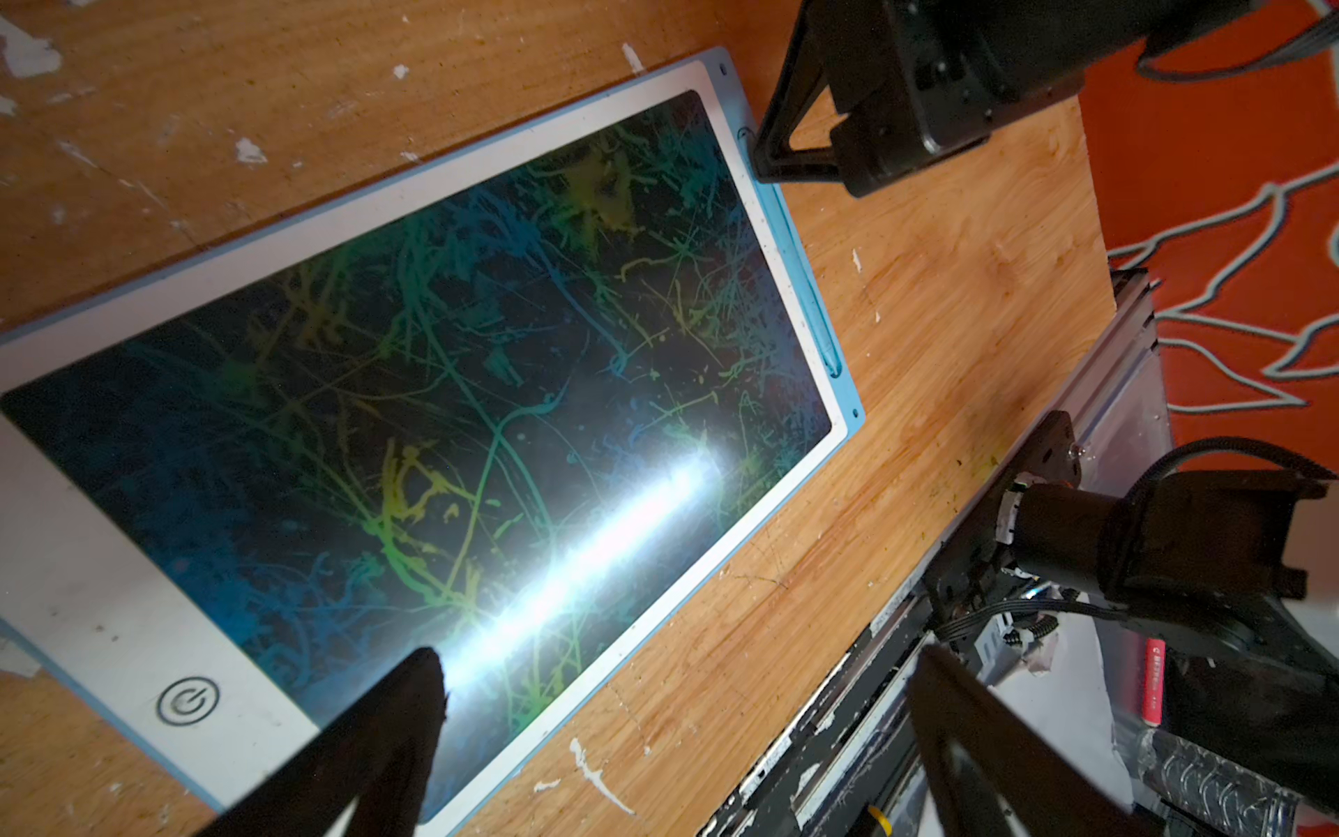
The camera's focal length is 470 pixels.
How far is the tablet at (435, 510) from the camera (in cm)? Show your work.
Actual size ≈ 19.5 cm
Edges: (312, 210), (534, 751)
Apparent size = √((534 - 312)² + (751 - 210)²) = 585 px
Depth = focal length · actual size / apparent size = 470 · 19.5 / 585 = 15.7 cm
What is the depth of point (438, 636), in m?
0.17
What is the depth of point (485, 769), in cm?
17.6
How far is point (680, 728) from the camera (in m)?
0.22
